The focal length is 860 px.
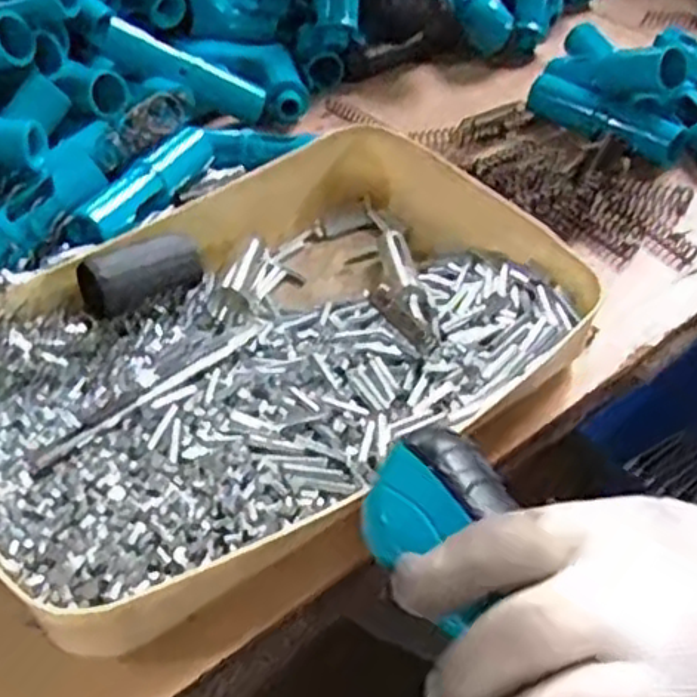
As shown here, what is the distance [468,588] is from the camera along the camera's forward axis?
8.30 inches

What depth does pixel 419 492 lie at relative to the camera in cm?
24.0

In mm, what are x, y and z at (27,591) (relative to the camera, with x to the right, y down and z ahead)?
(-126, 95, 333)

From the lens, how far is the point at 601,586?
0.658 ft

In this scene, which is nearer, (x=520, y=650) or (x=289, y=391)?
(x=520, y=650)

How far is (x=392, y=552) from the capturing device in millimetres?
241

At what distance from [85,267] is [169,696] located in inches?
9.09

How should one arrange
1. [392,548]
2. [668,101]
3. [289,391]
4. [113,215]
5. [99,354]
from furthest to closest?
[668,101] > [113,215] > [99,354] > [289,391] > [392,548]

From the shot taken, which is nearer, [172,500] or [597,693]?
[597,693]

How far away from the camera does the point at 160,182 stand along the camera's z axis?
54.6 centimetres

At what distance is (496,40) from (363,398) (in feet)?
1.428

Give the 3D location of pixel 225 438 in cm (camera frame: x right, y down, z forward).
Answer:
(-5.7, 4.3, 40.1)

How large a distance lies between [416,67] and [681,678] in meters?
0.621

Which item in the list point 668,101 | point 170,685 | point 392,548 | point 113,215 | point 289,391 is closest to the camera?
point 392,548

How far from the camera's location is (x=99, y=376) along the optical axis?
0.456m

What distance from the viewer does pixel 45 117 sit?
0.564 metres

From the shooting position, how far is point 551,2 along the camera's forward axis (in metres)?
0.759

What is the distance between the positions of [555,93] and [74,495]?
471 millimetres

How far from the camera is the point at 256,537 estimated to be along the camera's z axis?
0.358 meters

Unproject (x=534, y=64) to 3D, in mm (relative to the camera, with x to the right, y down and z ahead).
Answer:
(157, -237, 742)

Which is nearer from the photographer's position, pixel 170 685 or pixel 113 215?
pixel 170 685

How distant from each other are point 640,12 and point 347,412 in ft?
1.861

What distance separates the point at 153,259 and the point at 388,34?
34.7 centimetres
